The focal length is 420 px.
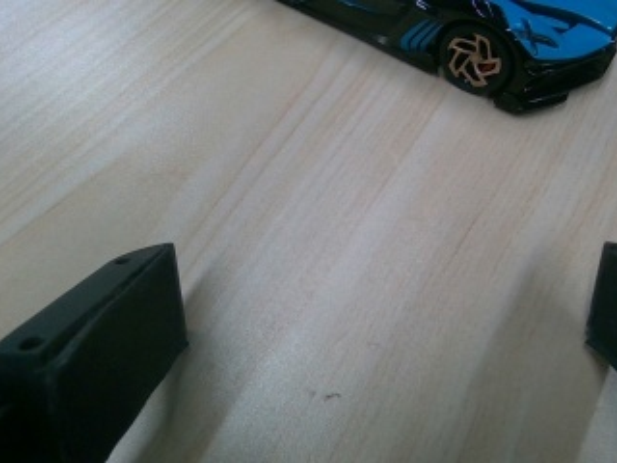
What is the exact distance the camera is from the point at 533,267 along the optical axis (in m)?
0.102

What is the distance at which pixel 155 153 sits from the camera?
0.125m

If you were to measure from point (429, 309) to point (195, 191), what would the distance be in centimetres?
7.0

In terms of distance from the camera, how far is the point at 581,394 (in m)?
0.088

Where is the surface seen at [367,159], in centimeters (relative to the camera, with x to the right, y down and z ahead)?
(1.7, -2.1, 11.9)

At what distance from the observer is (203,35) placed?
0.147 m

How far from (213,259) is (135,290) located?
0.037 meters

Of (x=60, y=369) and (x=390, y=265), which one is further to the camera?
(x=390, y=265)

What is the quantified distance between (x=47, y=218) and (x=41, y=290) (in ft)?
0.067

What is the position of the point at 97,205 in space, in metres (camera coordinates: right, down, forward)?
(-0.057, -0.007, 0.118)

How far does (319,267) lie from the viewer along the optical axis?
4.18 inches

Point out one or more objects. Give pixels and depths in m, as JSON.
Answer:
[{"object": "car", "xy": [502, 45], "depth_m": 0.112}]

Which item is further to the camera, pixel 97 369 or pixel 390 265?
pixel 390 265

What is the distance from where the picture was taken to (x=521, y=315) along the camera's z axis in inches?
3.80

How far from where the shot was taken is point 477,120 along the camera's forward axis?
0.405 feet

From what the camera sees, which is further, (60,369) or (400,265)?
(400,265)

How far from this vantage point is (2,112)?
13.5 centimetres

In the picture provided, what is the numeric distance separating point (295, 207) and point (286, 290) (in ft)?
0.077
